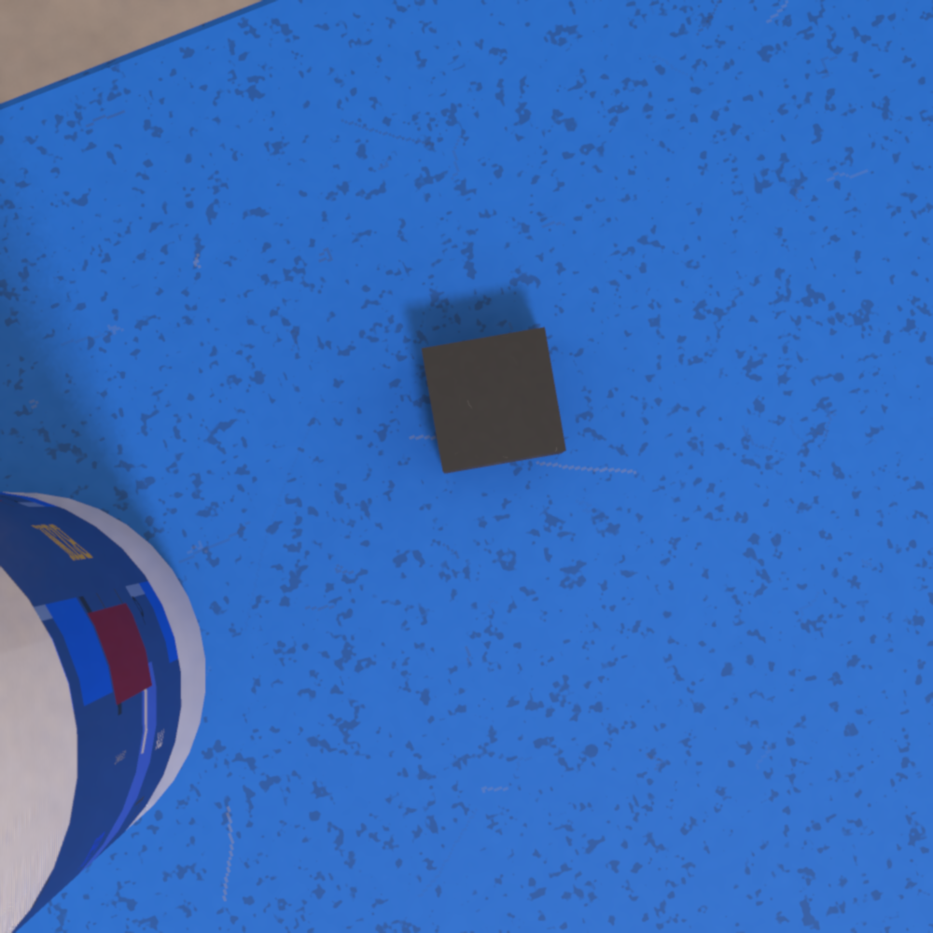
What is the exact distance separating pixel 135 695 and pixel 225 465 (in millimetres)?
109

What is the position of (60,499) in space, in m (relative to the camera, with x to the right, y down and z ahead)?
(-0.095, 0.008, 0.472)

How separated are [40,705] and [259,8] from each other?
0.763ft

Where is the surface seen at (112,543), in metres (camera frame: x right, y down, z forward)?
(-0.077, 0.017, 0.442)

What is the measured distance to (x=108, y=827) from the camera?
0.385 m

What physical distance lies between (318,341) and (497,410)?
0.178 ft

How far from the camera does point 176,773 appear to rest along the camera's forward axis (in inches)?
19.02

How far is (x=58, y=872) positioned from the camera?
0.341m

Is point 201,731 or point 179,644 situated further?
point 201,731

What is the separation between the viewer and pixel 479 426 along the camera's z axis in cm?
45.8

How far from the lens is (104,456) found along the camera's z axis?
487mm

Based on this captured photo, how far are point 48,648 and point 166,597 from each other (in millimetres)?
131

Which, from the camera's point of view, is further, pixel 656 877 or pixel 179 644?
pixel 656 877

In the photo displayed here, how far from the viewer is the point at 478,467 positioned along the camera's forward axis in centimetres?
48.4

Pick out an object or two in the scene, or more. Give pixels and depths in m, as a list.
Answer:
- cube (494,400): 0.458 m

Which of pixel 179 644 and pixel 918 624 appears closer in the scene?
pixel 179 644

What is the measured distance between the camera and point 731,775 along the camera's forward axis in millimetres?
484

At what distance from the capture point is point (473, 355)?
45.8 cm
